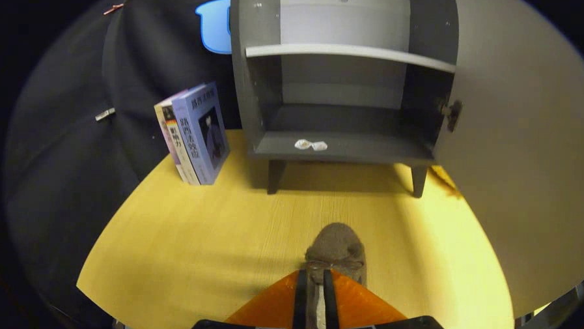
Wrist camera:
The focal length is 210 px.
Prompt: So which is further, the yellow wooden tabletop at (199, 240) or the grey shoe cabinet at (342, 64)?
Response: the grey shoe cabinet

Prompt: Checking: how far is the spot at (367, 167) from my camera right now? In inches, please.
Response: 18.9 inches

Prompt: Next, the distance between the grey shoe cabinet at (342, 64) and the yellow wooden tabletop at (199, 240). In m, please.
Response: 0.581 meters

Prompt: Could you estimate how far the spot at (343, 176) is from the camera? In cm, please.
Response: 46.1 centimeters

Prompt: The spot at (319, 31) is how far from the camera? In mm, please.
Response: 457 millimeters

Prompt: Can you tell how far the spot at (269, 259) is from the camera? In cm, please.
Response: 29.9 centimeters

